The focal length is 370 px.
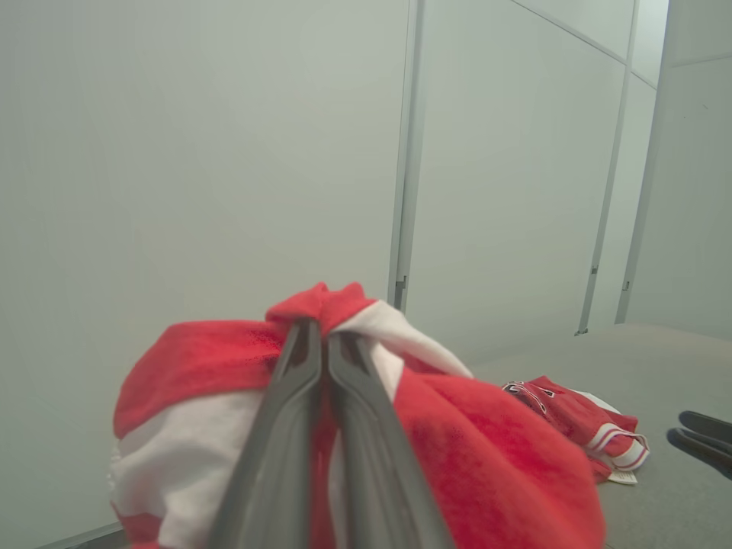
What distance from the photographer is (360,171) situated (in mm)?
848

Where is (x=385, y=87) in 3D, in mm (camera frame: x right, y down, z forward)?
(43, -415, 845)

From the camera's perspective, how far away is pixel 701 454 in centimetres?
50.7

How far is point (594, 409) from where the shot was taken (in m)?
0.525

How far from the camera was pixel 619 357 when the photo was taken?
33.36 inches

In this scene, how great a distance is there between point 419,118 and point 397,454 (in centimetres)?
94.5

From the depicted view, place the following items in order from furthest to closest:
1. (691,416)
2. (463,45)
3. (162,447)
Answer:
1. (463,45)
2. (691,416)
3. (162,447)

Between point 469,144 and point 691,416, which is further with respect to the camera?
point 469,144

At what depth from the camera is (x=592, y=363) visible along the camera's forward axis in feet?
2.674

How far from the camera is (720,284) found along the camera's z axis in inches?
50.06

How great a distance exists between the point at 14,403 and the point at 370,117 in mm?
844

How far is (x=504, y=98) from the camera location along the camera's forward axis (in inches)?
42.46

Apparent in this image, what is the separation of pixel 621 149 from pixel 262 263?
142.5cm

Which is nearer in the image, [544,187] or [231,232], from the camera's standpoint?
[231,232]

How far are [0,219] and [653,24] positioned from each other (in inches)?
76.14

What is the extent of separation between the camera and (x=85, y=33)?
19.56 inches

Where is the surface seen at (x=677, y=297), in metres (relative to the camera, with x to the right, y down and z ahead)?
(1.098, 0.083, 1.373)

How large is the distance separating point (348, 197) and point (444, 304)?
18.07 inches

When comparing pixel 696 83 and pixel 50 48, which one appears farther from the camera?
pixel 696 83

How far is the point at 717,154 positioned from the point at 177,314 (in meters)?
1.651

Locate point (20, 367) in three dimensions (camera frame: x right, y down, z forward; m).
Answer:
(-0.529, 0.142, 0.505)

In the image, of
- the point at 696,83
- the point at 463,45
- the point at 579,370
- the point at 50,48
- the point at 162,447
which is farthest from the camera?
the point at 696,83

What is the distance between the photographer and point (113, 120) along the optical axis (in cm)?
53.8
